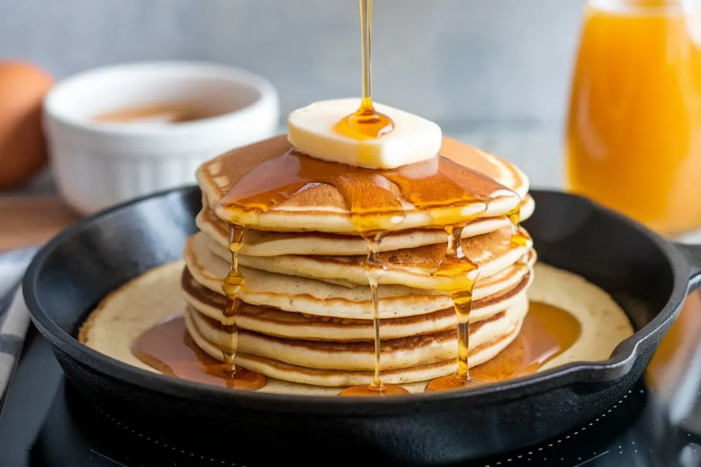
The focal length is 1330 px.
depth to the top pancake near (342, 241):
0.42 m
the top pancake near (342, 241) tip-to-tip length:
0.10 m
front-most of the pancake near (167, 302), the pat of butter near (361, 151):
The pat of butter
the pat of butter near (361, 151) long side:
0.05 m
